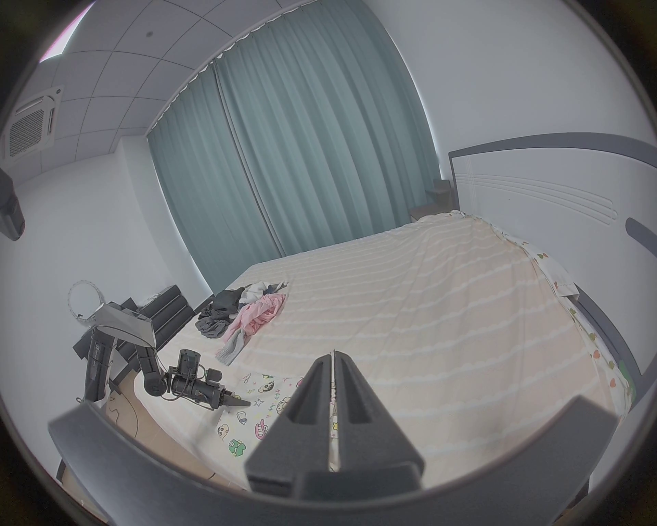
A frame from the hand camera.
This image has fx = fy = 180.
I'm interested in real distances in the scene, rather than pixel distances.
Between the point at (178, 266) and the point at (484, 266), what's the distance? 3.2 m.
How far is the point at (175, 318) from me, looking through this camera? 1.9 m.
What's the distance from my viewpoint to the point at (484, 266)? 0.4 m.
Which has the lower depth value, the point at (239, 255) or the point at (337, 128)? The point at (337, 128).
